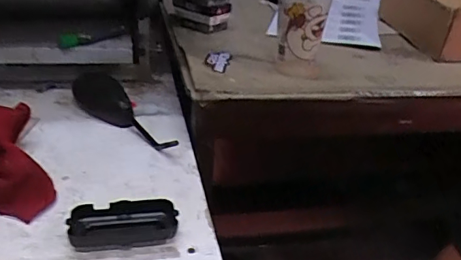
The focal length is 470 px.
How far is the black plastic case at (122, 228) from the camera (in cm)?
50.2
